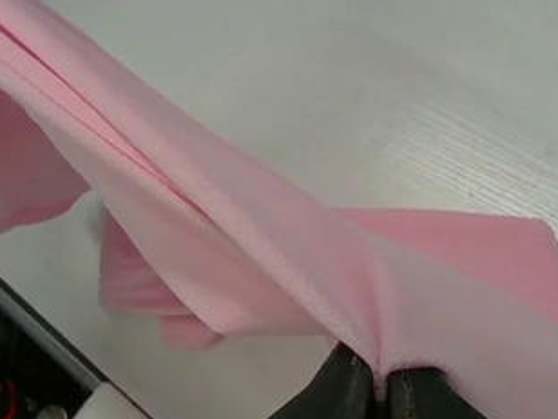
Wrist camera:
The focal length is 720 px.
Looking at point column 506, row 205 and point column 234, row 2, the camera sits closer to point column 506, row 205.
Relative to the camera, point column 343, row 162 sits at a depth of 21.5 in.
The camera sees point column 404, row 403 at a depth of 3.8 in.
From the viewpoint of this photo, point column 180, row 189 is 6.3 in away.
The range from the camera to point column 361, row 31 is 23.2 in.
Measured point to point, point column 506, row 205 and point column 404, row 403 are 16.0 in apart.
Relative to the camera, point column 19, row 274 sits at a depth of 24.8 in.
